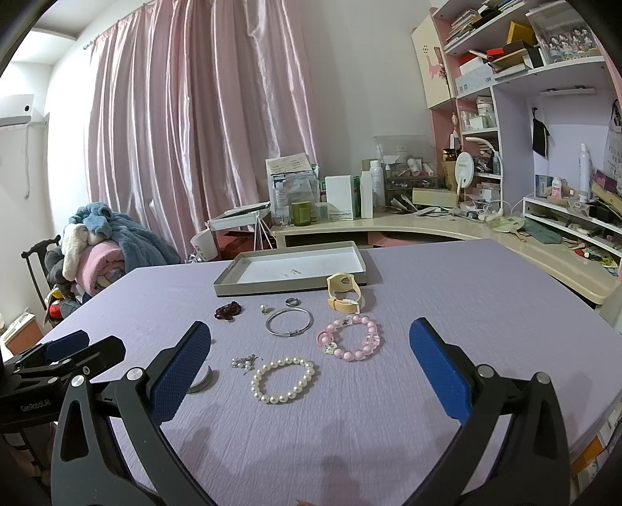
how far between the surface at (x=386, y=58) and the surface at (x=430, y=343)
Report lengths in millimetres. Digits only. 1535
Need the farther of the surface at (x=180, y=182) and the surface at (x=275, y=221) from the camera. surface at (x=180, y=182)
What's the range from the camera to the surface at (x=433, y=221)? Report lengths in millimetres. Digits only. 848
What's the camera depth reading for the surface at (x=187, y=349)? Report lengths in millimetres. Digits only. 82
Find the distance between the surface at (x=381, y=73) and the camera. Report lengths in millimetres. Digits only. 1039
